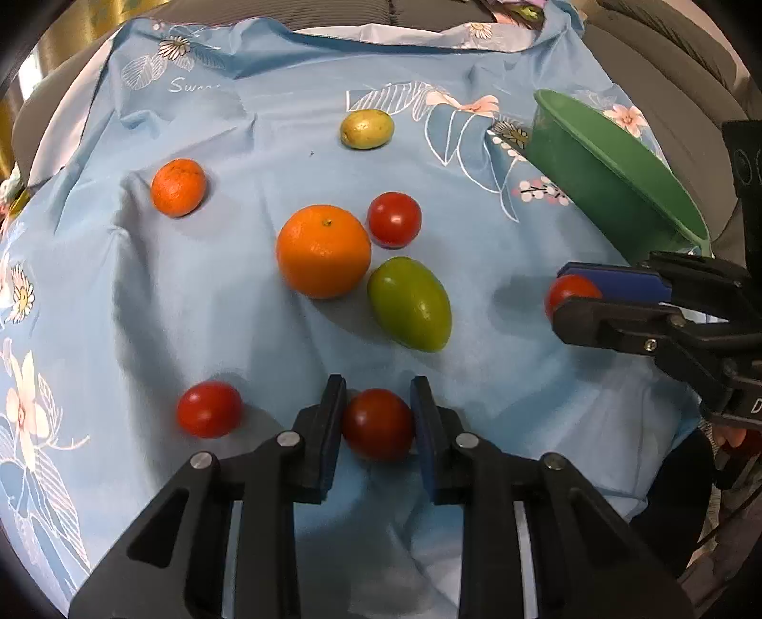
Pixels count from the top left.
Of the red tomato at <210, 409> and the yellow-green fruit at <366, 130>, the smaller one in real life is the red tomato.
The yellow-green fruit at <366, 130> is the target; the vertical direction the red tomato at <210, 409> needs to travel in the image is up.
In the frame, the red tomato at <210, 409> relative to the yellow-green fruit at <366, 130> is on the left.
